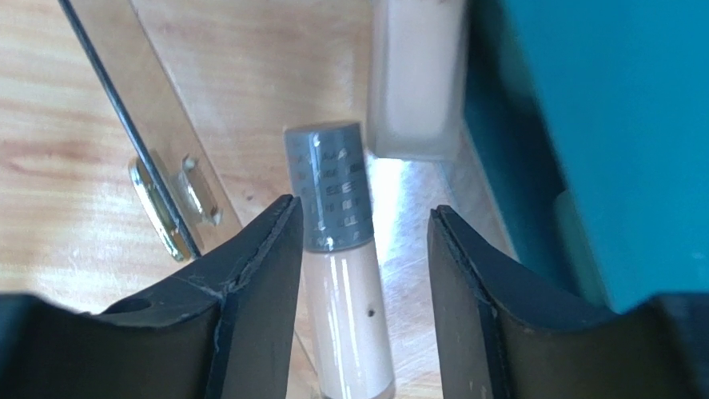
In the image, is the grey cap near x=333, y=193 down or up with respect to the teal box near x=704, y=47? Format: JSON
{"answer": "down"}
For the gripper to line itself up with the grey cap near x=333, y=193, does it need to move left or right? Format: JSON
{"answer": "left"}
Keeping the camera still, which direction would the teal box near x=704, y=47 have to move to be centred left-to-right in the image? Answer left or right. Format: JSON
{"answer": "left"}
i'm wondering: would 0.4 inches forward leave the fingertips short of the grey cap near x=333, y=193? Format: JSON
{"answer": true}
